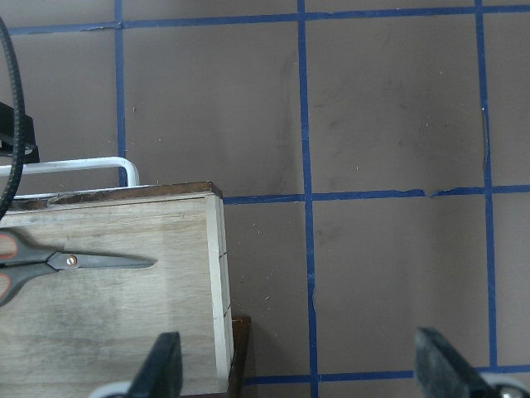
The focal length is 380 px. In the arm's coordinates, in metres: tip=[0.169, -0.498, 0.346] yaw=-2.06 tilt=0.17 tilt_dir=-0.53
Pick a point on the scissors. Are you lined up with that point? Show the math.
Scissors: at (28, 261)
Spot straight below the gripper: (277, 261)
Gap right in the image ≈ -0.209 m
Gap up in the image ≈ 0.022 m
Image right, in the arm's axes = (cos(yaw), sin(yaw)) = (cos(-2.06), sin(-2.06)) = (-0.470, -0.883)
Image up, in the arm's axes = (-sin(yaw), cos(yaw)) = (0.883, -0.470)
Move = gap right × image right + gap up × image up = -0.209 × (-0.470, -0.883) + 0.022 × (0.883, -0.470) = (0.118, 0.174) m
New position = tip + move = (0.169, -0.498) + (0.118, 0.174) = (0.287, -0.324) m
Distance to move = √(0.118² + 0.174²) = 0.210 m
Lined up (within 0.02 m)? 0.210 ≥ 0.02, so no
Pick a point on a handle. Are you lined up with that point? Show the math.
Handle: at (15, 275)
Spot straight below the gripper: (277, 261)
Gap right in the image ≈ -0.218 m
Gap up in the image ≈ 0.012 m (as if seen from straight overhead; perspective puts the point's pixel below the landing spot)
Image right, in the arm's axes = (cos(yaw), sin(yaw)) = (cos(-2.06), sin(-2.06)) = (-0.470, -0.883)
Image up, in the arm's axes = (-sin(yaw), cos(yaw)) = (0.883, -0.470)
Move = gap right × image right + gap up × image up = -0.218 × (-0.470, -0.883) + 0.012 × (0.883, -0.470) = (0.113, 0.187) m
New position = tip + move = (0.169, -0.498) + (0.113, 0.187) = (0.282, -0.311) m
Distance to move = √(0.113² + 0.187²) = 0.218 m
Lined up (within 0.02 m)? 0.218 ≥ 0.02, so no
